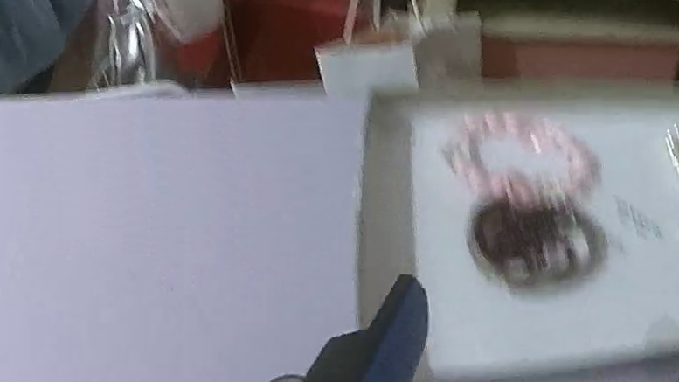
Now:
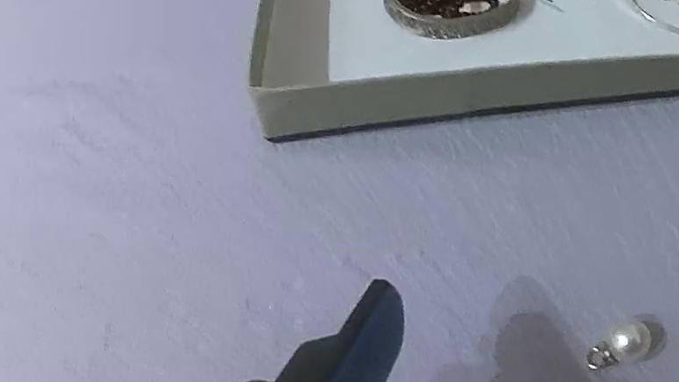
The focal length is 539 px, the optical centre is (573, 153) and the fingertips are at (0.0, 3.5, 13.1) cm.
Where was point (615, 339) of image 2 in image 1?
out of view
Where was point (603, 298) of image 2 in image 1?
out of view
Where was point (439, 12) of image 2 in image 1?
[520, 262]
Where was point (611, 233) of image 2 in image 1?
out of view
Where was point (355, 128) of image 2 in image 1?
out of view
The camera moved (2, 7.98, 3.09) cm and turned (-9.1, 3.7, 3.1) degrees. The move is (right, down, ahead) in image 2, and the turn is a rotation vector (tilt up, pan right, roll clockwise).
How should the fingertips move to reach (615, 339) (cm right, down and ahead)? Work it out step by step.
In image 1: out of view, so can't triangulate
Depth by eye: about 15.2 cm
Right of the camera: about 1.3 cm
Down from the camera: about 5.5 cm
From the fingertips = (right, down, depth) - fingertips = (1.3, 5.5, 15.2) - (0.0, 3.5, 13.1) = (1.3, 2.0, 2.1) cm
Would the fingertips close on that exact spot? no
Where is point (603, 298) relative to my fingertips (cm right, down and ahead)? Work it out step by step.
In image 1: out of view, so can't triangulate
Depth by eye: about 16.8 cm
Right of the camera = (x - centre x) * depth / focal length = (603 - 573) * 16.8 / 539 = 0.9 cm
Down from the camera = (y - centre y) * depth / focal length = (298 - 153) * 16.8 / 539 = 4.5 cm
From the fingertips = (right, down, depth) - fingertips = (0.9, 4.5, 16.8) - (0.0, 3.5, 13.1) = (0.9, 1.0, 3.7) cm
Would the fingertips close on that exact spot? no
